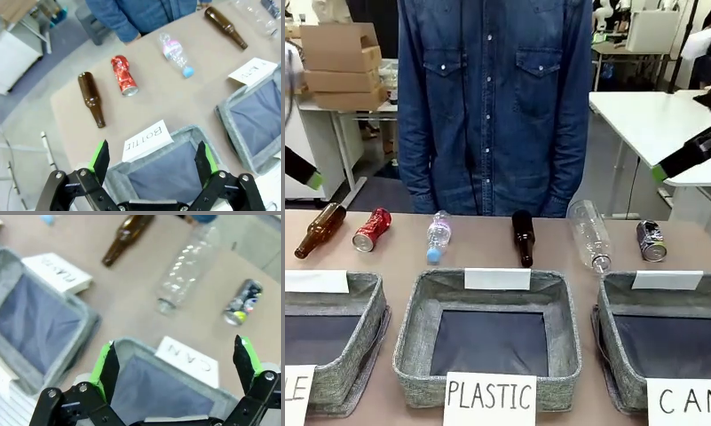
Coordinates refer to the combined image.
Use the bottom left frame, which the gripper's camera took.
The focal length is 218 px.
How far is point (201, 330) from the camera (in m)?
0.49
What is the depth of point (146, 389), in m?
0.43
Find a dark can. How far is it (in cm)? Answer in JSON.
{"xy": [244, 301], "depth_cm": 48.1}
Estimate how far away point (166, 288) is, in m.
0.51
